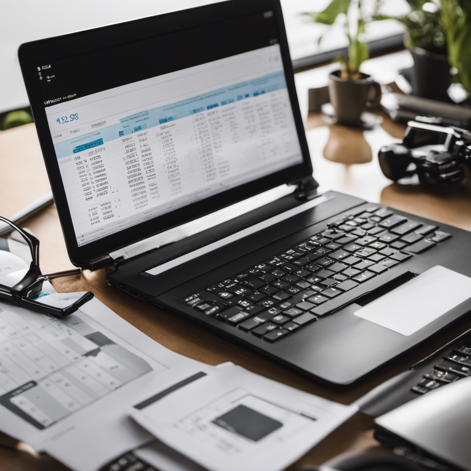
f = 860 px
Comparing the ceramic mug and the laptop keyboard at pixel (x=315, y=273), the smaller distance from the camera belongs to the laptop keyboard.
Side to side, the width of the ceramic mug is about 9 centimetres.
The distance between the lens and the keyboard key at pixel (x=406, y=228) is 101 centimetres.
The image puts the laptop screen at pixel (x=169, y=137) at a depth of 99 centimetres.
